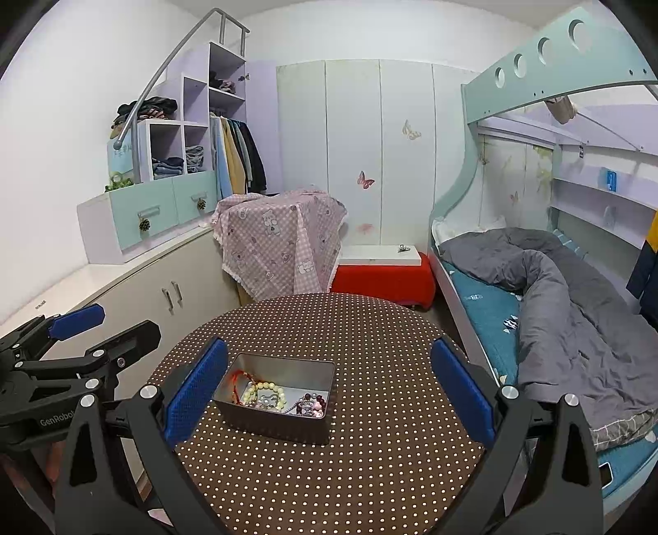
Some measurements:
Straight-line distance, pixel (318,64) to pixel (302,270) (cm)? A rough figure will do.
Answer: 151 cm.
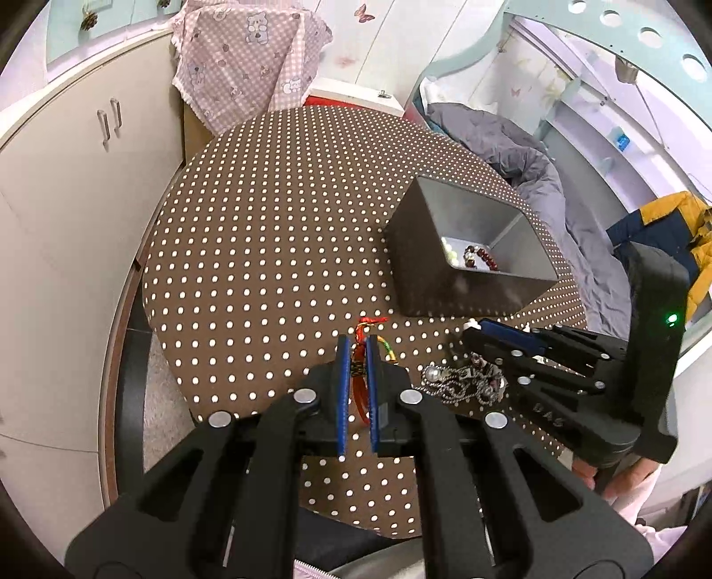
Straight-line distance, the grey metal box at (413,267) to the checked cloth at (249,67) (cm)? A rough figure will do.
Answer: 99 cm.
